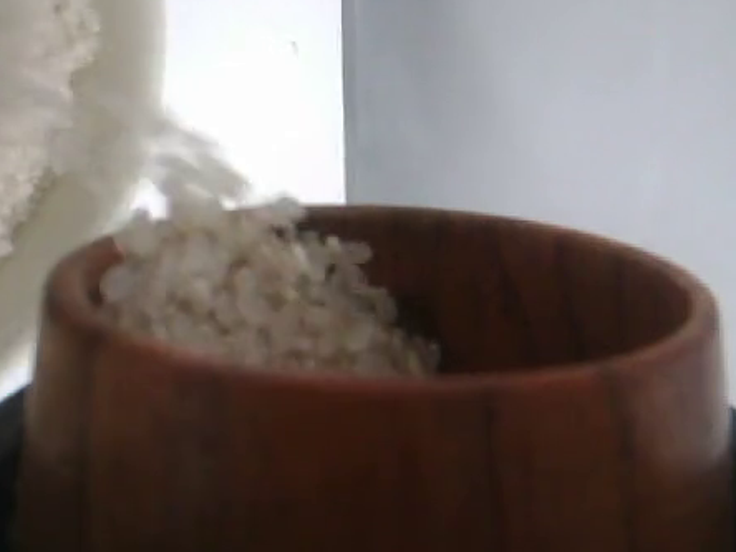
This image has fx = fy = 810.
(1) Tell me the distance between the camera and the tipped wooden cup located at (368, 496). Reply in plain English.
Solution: The tipped wooden cup located at (368, 496) sits about 64 mm away.
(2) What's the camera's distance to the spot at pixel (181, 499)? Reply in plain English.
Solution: 67 mm or so.
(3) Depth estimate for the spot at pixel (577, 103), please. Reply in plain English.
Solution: About 348 mm.
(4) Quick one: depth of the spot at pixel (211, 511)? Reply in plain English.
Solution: Looks like 66 mm.
